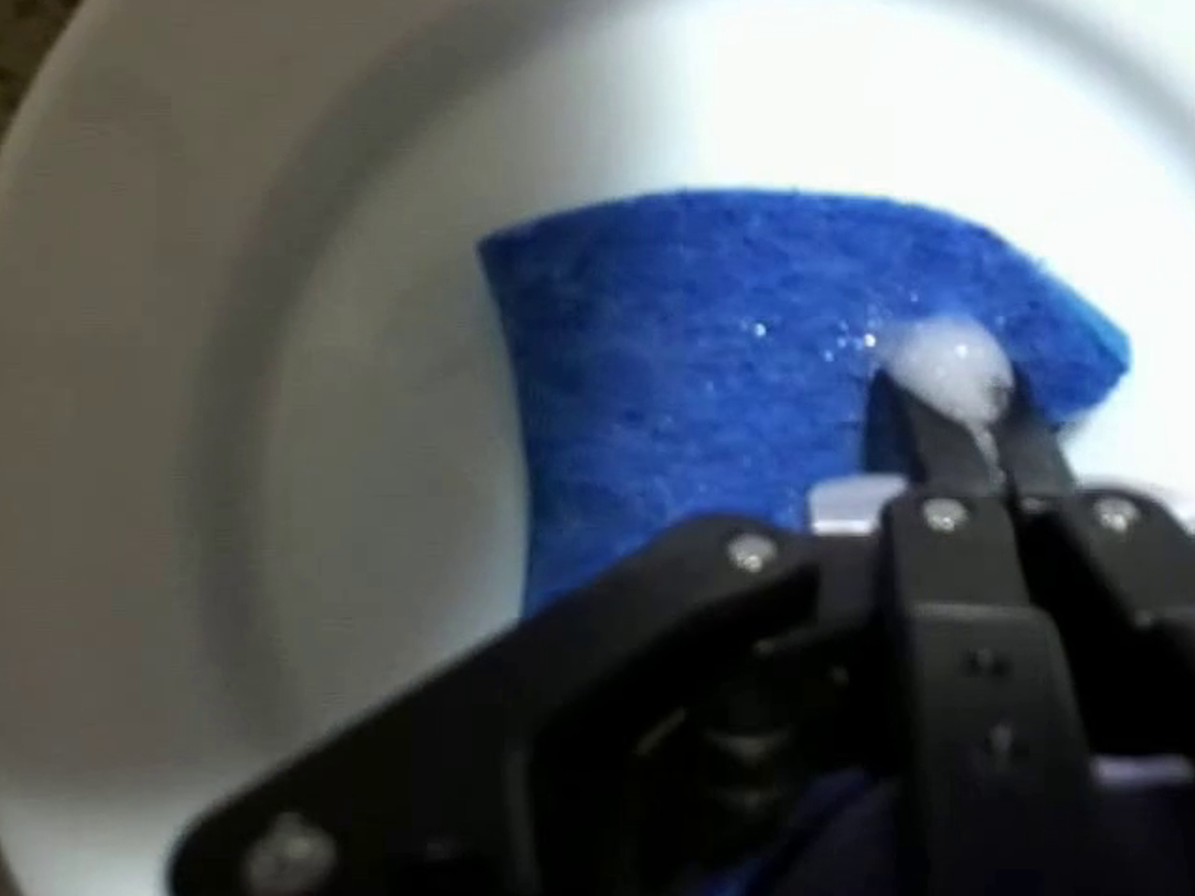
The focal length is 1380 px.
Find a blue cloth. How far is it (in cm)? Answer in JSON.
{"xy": [684, 377], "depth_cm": 17.3}
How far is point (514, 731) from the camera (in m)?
0.097
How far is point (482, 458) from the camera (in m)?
0.187
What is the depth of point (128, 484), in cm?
17.8
